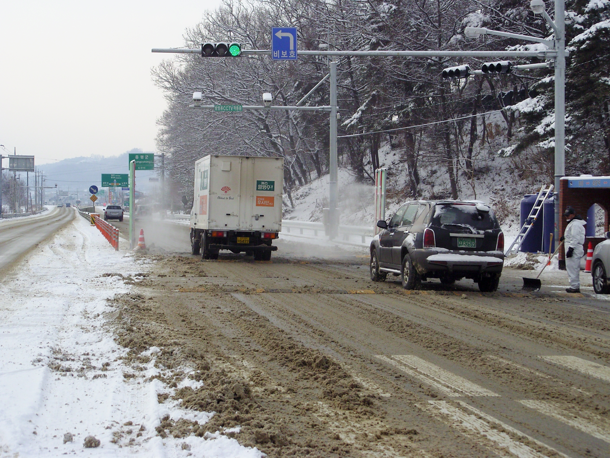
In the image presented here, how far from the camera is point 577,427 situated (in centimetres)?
432

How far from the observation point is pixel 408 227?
482 inches

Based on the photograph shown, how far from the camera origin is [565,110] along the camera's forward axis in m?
23.6

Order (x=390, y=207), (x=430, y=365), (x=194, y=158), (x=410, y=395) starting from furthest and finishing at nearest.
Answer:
(x=194, y=158), (x=390, y=207), (x=430, y=365), (x=410, y=395)

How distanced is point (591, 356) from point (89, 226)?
48.2m

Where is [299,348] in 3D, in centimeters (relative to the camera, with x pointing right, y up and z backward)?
(-6, -135, -672)

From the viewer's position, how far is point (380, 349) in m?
6.80

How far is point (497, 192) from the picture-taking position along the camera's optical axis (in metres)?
31.4

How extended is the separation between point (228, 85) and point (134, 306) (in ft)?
106

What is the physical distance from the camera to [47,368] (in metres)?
5.66

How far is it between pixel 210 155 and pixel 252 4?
2401 centimetres

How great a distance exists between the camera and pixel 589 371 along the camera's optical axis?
19.4 feet

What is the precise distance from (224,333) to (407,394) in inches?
125

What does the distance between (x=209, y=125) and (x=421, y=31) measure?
54.8ft

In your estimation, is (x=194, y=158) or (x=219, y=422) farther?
(x=194, y=158)

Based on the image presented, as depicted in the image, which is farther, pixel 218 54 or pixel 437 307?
pixel 218 54

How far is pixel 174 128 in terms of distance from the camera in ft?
170

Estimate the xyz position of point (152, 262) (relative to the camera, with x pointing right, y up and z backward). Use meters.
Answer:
(-4.57, -1.02, -17.77)

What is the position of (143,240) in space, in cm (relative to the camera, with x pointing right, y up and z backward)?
(-599, -42, -2198)

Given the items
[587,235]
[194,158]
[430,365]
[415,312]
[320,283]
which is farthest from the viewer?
[194,158]

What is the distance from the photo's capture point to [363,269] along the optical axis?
16.6m

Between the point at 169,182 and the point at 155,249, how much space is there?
5383cm

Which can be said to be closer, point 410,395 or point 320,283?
point 410,395
